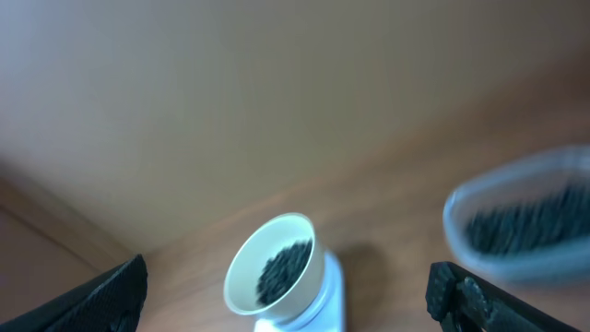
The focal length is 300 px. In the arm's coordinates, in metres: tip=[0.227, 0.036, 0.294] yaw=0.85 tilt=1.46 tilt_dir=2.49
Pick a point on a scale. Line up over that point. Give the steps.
Scale: pixel (323, 316)
Where the gripper would land: below the picture
Offset right in the picture ~ -0.147 m
Offset up in the picture ~ 0.180 m
Picture right, in the arm's axes = (cos(yaw), sin(yaw)) = (cos(0.85), sin(0.85)) = (0.660, 0.751)
Picture up, in the arm's axes = (-sin(yaw), cos(yaw)) = (-0.751, 0.660)
Move = offset right * picture right + offset up * picture up = -0.147 * (0.660, 0.751) + 0.180 * (-0.751, 0.660) = (-0.232, 0.008) m
Target = tip + move = (0.227, 0.036) + (-0.232, 0.008) = (-0.005, 0.044) m
Length of the move = sqrt((-0.232)**2 + 0.008**2) = 0.232 m
Lined up before moving (within 0.02 m)? 0.232 >= 0.02, so no
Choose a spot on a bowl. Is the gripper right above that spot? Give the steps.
Bowl: pixel (288, 230)
Where the gripper would land: below the picture
Offset right in the picture ~ -0.169 m
Offset up in the picture ~ 0.317 m
Picture right, in the arm's axes = (cos(yaw), sin(yaw)) = (cos(0.85), sin(0.85)) = (0.660, 0.751)
Picture up, in the arm's axes = (-sin(yaw), cos(yaw)) = (-0.751, 0.660)
Move = offset right * picture right + offset up * picture up = -0.169 * (0.660, 0.751) + 0.317 * (-0.751, 0.660) = (-0.350, 0.082) m
Target = tip + move = (0.227, 0.036) + (-0.350, 0.082) = (-0.123, 0.118) m
Length of the move = sqrt((-0.350)**2 + 0.082**2) = 0.359 m
Lined up (within 0.02 m)? 0.359 >= 0.02, so no
